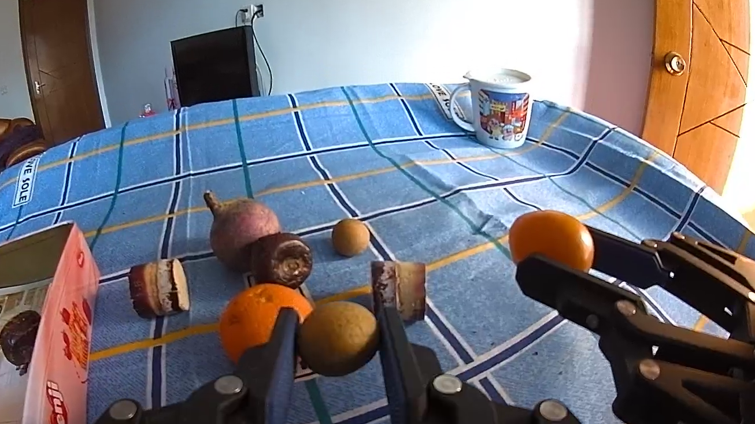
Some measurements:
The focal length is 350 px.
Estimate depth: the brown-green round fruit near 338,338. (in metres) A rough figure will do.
Its depth is about 0.10 m.
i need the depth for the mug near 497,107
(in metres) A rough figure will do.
Close to 0.40 m.
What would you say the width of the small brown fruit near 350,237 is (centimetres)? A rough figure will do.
3 cm wide.
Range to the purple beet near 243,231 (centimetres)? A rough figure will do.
21 cm.
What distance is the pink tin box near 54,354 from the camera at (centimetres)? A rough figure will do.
12 cm from the camera.
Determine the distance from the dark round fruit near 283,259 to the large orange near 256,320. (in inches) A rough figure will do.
Just about 2 in.
